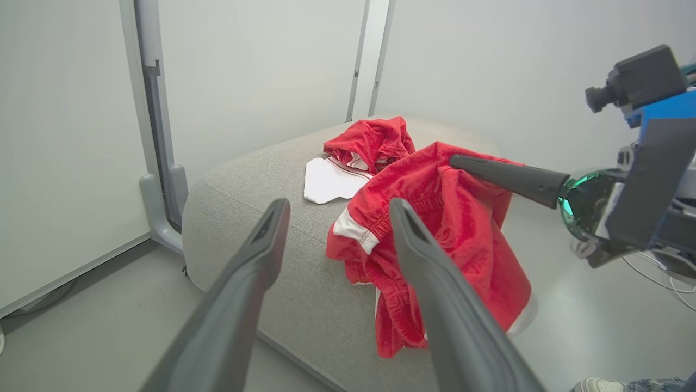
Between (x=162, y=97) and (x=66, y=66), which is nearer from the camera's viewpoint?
(x=66, y=66)

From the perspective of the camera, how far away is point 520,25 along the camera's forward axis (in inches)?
39.74

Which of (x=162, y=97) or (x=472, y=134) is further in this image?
(x=472, y=134)

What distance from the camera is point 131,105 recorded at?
0.565 metres

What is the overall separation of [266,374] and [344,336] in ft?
0.898

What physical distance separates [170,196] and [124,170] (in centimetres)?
15.0

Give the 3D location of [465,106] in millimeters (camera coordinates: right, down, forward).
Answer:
(533, -374, 1212)

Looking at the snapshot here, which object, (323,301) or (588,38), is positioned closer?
(323,301)

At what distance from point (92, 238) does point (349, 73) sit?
121.0 cm

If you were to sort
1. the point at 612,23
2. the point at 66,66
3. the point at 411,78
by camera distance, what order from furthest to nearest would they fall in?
the point at 411,78
the point at 612,23
the point at 66,66

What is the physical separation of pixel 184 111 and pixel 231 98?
0.154 meters

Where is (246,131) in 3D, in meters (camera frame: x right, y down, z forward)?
(-0.346, -0.192, 0.898)

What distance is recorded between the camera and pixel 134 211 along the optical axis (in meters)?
0.646

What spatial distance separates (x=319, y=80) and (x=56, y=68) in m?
0.863

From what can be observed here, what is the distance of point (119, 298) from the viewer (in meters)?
0.601

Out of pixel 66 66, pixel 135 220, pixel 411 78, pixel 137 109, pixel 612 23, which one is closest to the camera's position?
pixel 66 66

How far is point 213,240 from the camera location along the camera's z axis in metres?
0.448

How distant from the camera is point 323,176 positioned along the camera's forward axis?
474 millimetres

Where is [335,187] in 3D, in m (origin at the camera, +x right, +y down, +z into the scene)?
(-0.021, -0.001, 0.445)

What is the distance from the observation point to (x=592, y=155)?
1035 millimetres

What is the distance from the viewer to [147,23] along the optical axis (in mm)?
538

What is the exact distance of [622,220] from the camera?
12.1 cm

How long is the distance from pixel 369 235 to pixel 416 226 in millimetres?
179
